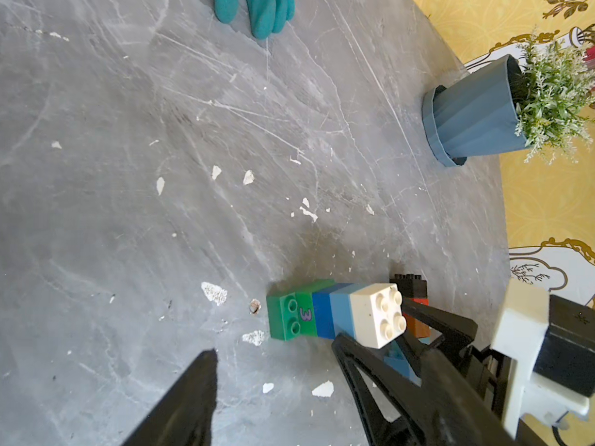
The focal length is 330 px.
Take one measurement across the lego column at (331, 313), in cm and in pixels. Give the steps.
True size: about 10.3 cm
Endpoints: (269, 313), (402, 315)
Size in the image = sqrt((402 - 269)^2 + (315 - 313)^2) = 133 px
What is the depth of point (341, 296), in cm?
23.0
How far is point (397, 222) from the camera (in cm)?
42.2
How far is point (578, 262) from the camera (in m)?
0.678
